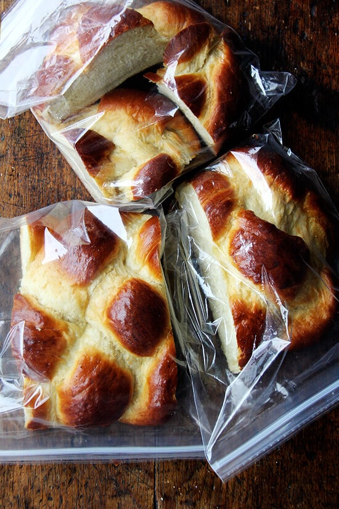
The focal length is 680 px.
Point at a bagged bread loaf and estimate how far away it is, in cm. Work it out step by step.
Location: (93, 320)
Edge pixels: (86, 207), (99, 424)
Span in the image = √((99 − 86)² + (424 − 207)²) = 217 px
Actual span ≈ 19.5 cm
Distance from the camera = focal length × actual span ÷ span in the image = 680 × 19.5 ÷ 217 = 61.1 cm
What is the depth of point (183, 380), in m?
0.640
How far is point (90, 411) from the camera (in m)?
0.600
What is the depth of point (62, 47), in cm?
62.3
